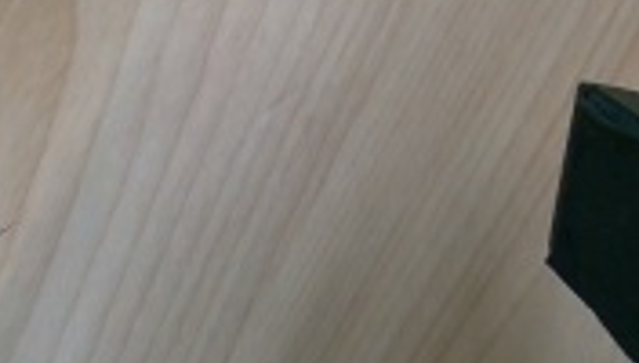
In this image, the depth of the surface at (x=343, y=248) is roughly 14.5 cm.
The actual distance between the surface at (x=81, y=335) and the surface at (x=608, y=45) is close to 11.1 cm.
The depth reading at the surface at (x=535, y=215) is 14.1 cm.
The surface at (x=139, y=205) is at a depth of 15.4 cm.
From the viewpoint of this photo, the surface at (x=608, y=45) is 14.7 cm away.
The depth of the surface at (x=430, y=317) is 13.9 cm.
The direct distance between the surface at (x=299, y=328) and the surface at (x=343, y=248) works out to 1.6 cm.
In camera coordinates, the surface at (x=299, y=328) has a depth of 14.2 cm.
